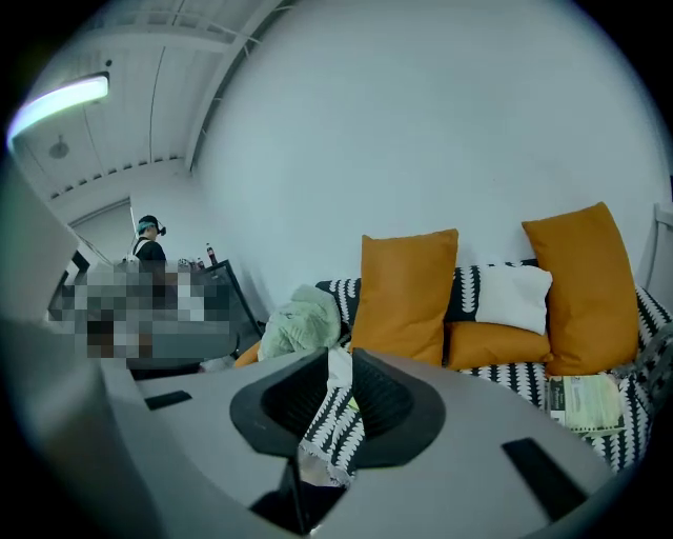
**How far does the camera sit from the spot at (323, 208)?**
805 mm

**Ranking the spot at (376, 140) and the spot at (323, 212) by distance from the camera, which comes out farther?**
The spot at (323, 212)

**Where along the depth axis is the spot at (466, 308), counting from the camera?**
495 mm

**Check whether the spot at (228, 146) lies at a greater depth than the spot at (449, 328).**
Yes

